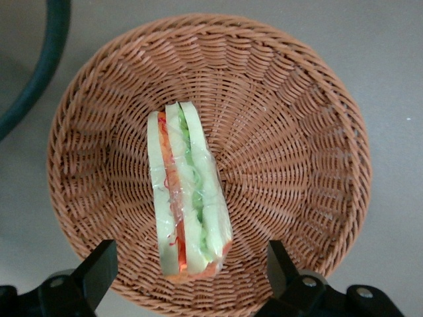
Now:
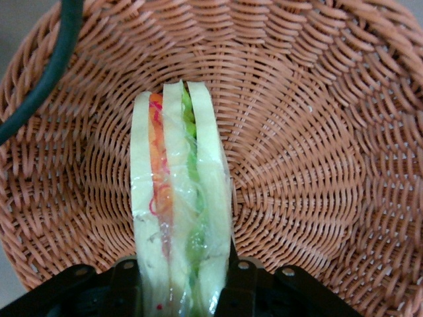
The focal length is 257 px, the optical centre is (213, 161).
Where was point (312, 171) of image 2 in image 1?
[271, 152]
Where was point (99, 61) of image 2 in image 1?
[116, 90]
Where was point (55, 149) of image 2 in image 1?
[89, 155]
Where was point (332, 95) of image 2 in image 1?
[279, 98]
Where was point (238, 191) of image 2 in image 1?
[221, 171]
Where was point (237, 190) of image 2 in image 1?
[220, 171]
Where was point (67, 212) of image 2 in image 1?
[100, 200]
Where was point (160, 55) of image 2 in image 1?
[157, 81]
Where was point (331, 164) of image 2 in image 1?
[284, 146]
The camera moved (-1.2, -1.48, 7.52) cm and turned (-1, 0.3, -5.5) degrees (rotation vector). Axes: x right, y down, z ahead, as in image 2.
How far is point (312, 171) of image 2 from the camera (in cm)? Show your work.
In image 1: (271, 152)
Lens distortion: small
With the camera's turn undone = (271, 152) rotated by (1, -0.3, 5.5) degrees = (270, 153)
Parallax in x = 270 − 312 = -42 px
Pixels from centre = 270 − 213 = 57 px
Depth = (focal length × move right − pixels from centre × move ahead) / parallax = (257 × (-1.2) − 57 × 7.52) / (-42) = (-308.4 − 428.64) / (-42) = -737.04 / (-42) = 17.5 cm
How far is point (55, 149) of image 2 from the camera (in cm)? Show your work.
In image 1: (89, 155)
Lens distortion: small
With the camera's turn undone = (89, 155) rotated by (1, -0.3, 5.5) degrees = (89, 139)
Parallax in x = 89 − 55 = 34 px
Pixels from centre = 89 − 213 = -124 px
Depth = (focal length × move right − pixels from centre × move ahead) / parallax = (257 × (-1.2) − (-124) × 7.52) / 34 = (-308.4 − (-932.48)) / 34 = 624.08 / 34 = 18.4 cm
